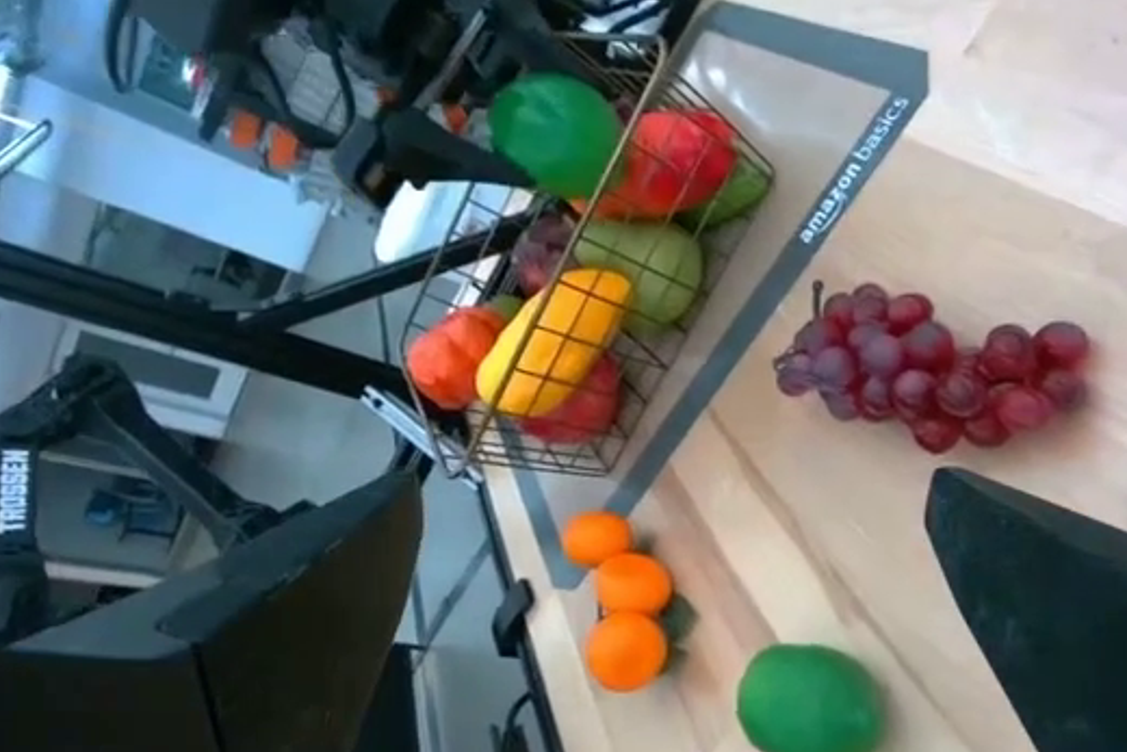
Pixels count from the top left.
Zoomed in at the bottom of this image and scrolling up, which of the green lime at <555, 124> or the large green fruit at <653, 252> comes into view first?

the large green fruit

If y counts upward from the bottom of the image, does max(y of the green lime, y of the large green fruit at <653, 252>) equal the y of the green lime?

yes

